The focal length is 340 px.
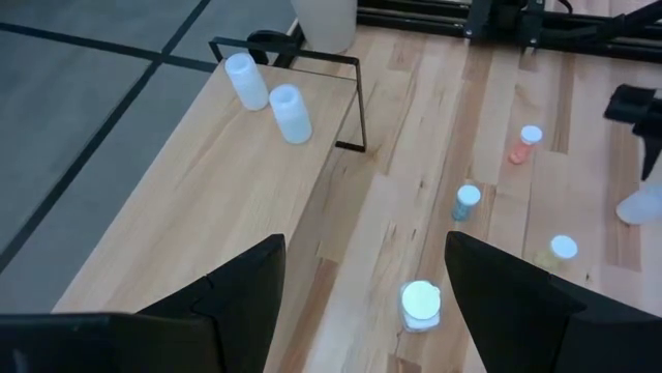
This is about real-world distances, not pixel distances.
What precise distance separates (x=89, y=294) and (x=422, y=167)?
1.448ft

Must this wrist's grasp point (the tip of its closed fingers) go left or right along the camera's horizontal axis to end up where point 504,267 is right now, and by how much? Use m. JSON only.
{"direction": "right", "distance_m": 0.029}

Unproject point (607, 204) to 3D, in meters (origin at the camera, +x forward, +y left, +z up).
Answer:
(0.451, -0.372, -0.020)

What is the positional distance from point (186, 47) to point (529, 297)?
226.6 centimetres

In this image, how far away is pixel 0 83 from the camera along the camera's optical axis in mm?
2000

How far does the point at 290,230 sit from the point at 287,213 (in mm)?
19

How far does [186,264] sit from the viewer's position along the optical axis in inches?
12.86

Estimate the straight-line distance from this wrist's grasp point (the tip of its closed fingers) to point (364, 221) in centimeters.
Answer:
37.7

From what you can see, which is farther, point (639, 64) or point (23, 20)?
point (23, 20)

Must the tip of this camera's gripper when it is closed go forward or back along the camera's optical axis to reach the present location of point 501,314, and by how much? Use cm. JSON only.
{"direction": "back", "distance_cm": 3.3}

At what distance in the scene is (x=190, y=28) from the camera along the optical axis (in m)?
2.04

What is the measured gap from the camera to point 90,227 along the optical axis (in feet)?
4.80

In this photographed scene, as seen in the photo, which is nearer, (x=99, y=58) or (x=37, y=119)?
(x=37, y=119)

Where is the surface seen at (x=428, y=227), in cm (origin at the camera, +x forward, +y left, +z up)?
(46.8, -13.2, -5.2)

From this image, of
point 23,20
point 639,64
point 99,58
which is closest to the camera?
point 639,64

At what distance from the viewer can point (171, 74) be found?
186.1 cm

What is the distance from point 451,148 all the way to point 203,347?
0.52 m

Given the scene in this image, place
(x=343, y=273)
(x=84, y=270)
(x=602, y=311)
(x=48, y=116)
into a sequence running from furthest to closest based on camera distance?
(x=48, y=116) > (x=343, y=273) > (x=84, y=270) > (x=602, y=311)

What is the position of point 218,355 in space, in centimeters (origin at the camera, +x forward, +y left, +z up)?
(6.0, 2.1, -3.0)

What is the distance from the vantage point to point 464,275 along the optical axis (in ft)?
0.30

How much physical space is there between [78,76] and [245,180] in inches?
87.80

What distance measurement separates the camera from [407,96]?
581 millimetres

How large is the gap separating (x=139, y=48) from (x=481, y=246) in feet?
7.99

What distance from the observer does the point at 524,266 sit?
7.9 centimetres

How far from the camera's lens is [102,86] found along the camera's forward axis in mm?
1885

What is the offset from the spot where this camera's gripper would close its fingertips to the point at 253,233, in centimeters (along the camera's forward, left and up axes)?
(22.4, 9.0, -2.4)

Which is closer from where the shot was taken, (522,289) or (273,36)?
(522,289)
